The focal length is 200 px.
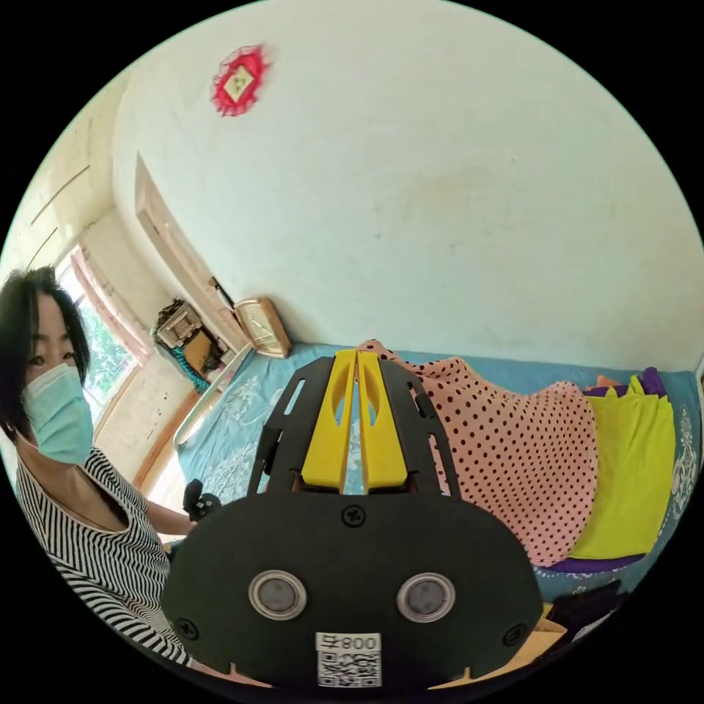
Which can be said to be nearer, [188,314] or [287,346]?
[287,346]

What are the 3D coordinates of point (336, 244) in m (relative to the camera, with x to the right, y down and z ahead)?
(-0.053, -0.355, 0.586)

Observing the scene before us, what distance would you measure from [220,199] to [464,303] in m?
1.027

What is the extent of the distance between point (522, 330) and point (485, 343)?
0.422ft

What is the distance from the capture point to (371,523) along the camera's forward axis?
0.043 m

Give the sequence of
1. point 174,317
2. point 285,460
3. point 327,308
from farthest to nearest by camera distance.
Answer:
1. point 174,317
2. point 327,308
3. point 285,460

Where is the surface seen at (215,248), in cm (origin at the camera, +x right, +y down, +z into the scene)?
(-75.2, -60.1, 88.1)

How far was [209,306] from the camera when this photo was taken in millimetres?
1869

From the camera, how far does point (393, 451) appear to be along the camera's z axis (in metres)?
0.067

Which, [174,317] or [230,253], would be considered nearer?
[230,253]

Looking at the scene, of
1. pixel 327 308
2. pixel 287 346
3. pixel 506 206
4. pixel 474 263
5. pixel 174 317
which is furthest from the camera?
pixel 174 317

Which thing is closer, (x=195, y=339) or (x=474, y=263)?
(x=474, y=263)

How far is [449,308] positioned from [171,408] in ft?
11.680

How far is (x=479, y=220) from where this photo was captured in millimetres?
345

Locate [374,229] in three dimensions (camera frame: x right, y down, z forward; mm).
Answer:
(57, -348, 494)

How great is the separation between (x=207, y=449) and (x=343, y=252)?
110.7 centimetres

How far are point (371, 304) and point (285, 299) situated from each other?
0.464 meters

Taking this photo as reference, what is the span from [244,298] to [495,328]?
128.7cm

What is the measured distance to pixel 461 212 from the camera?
354 mm

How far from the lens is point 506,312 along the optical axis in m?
0.465

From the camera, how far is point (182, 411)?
2.419m

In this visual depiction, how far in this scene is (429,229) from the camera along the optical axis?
0.424 meters

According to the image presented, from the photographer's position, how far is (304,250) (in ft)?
2.165
